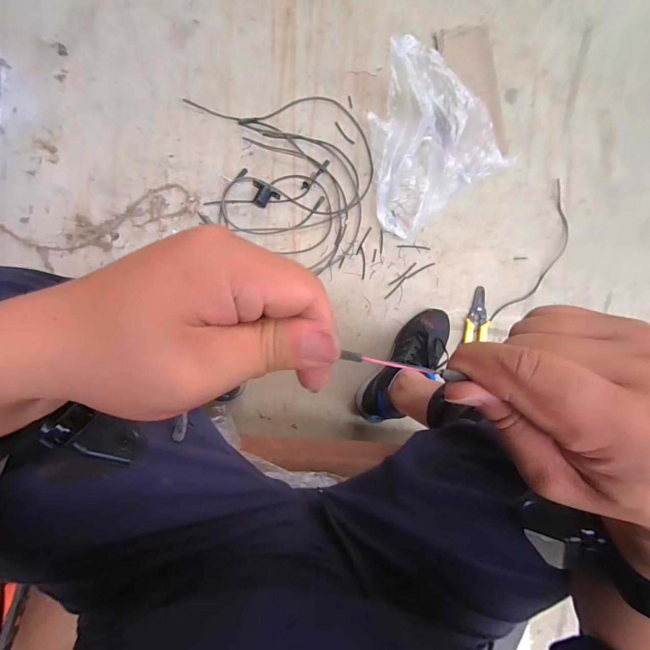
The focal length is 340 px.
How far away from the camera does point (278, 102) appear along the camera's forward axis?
0.695 meters

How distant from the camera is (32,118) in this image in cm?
65.3

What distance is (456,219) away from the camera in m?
0.760

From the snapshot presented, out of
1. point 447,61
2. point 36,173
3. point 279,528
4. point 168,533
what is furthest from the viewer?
point 447,61

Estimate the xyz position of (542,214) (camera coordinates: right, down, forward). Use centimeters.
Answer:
(51.7, -26.2, 79.9)

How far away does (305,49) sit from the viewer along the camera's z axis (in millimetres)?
703

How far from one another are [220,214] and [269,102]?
9.90 inches

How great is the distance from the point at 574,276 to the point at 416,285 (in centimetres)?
39.5

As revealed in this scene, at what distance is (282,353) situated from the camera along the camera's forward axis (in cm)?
13.0

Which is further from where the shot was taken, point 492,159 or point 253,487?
point 492,159

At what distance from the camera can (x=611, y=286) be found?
0.813 m

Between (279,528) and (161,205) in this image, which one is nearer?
(279,528)

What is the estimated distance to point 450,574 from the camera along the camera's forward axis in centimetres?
32.2

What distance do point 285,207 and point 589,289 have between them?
726 mm

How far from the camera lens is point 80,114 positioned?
2.157 ft

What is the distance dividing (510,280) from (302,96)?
0.617 meters

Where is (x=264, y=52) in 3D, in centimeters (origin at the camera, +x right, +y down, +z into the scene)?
(-12.3, -55.9, 68.8)

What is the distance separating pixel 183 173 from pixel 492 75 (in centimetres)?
70.6

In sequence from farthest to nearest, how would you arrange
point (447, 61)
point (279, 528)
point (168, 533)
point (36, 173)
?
point (447, 61), point (36, 173), point (279, 528), point (168, 533)

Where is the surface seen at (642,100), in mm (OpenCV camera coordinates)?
(775, -548, 819)

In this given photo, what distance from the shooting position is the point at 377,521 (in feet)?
1.214

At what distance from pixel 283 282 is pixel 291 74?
767 mm

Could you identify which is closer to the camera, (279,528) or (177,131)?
(279,528)
